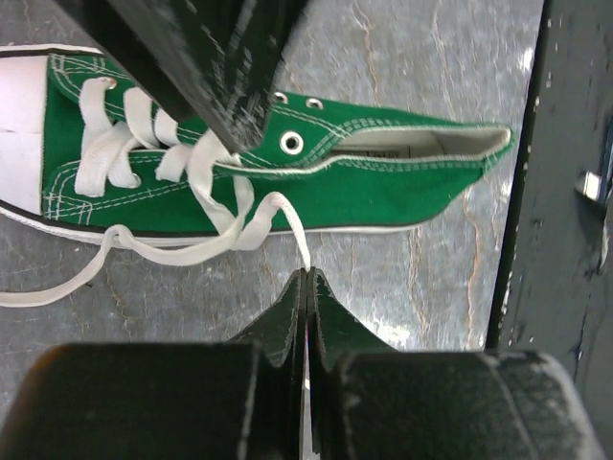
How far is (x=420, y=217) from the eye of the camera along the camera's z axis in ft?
0.642

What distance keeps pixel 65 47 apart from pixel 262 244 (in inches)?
5.26

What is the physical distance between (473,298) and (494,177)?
0.080 m

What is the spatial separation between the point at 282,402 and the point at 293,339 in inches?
1.22

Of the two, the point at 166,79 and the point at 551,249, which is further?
the point at 551,249

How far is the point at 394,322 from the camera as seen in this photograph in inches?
9.20

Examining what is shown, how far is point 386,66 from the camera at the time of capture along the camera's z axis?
0.230m

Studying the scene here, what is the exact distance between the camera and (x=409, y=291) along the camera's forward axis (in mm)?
235

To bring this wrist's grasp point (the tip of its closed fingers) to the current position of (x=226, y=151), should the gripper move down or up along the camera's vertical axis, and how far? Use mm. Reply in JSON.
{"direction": "up", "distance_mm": 50}

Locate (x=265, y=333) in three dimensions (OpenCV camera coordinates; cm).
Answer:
(-1.0, 2.3, 8.5)

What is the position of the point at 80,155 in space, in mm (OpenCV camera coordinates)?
(-101, -33, 163)

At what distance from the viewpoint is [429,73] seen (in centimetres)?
23.5

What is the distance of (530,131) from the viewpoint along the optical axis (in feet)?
0.814

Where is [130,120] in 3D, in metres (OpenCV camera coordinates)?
(-0.074, -0.045, 0.152)

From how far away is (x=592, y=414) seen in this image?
257 mm

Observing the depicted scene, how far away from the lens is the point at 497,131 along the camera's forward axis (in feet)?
0.527

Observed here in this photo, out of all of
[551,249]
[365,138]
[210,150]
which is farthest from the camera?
[551,249]

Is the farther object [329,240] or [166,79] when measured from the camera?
[329,240]

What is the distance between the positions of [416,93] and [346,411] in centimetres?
23.4

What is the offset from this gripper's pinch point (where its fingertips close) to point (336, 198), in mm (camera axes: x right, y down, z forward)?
(14, -34, 35)

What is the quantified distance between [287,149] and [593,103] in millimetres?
232

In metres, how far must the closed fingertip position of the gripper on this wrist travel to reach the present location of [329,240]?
0.078

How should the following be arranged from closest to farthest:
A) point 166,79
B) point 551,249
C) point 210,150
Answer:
1. point 166,79
2. point 210,150
3. point 551,249

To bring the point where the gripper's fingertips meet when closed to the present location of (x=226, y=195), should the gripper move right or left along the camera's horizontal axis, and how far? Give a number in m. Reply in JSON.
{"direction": "left", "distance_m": 0.036}

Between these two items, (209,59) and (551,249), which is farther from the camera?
(551,249)

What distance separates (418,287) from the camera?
0.775 feet

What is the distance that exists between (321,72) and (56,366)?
22.0cm
